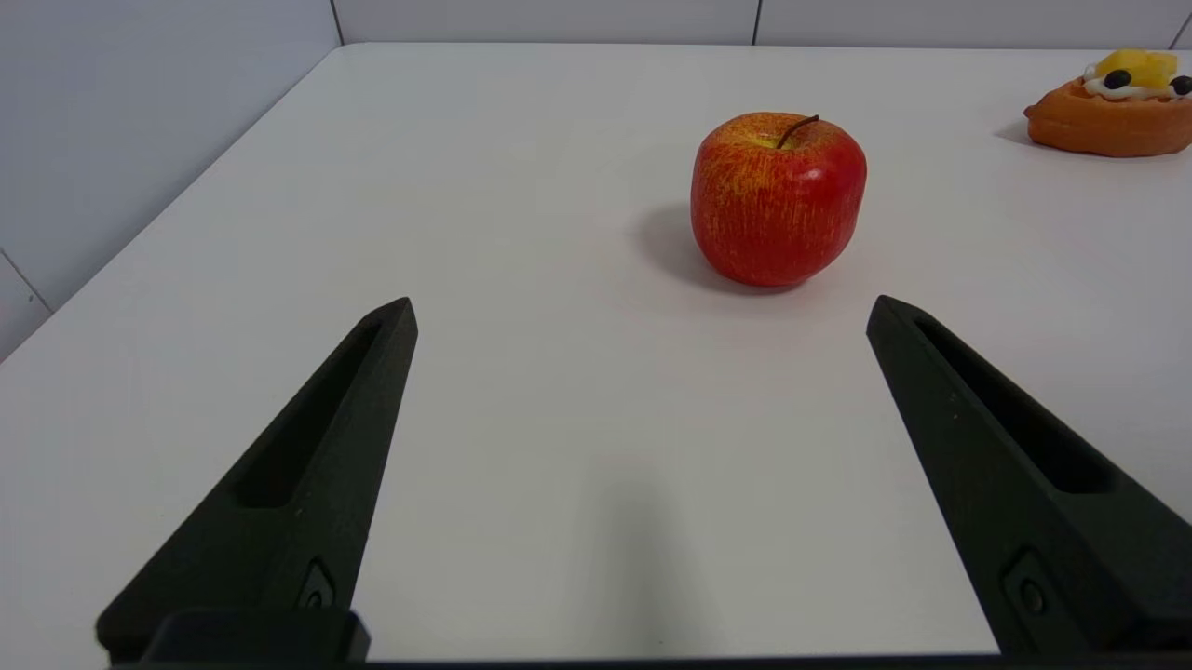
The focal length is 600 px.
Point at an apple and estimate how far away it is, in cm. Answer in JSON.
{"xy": [779, 161], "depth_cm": 25.0}
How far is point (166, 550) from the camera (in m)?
0.067
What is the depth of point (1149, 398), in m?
0.240
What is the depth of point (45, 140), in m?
0.284
